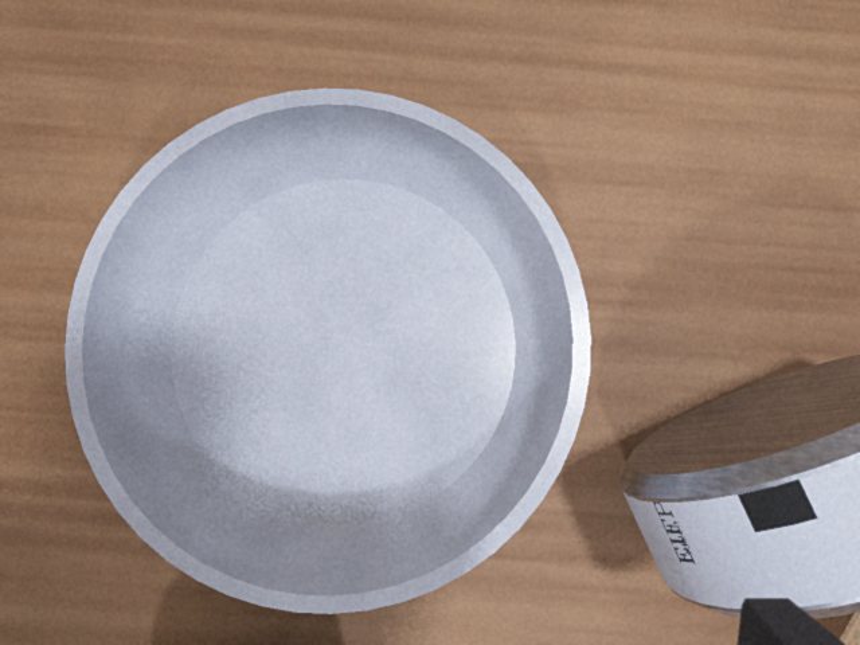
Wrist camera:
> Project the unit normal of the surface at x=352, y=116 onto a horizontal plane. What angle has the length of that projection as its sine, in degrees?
86°.
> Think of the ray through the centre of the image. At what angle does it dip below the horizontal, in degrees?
86°.
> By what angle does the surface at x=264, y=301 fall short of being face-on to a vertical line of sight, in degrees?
0°.
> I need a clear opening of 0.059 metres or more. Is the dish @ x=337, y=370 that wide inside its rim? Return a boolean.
True
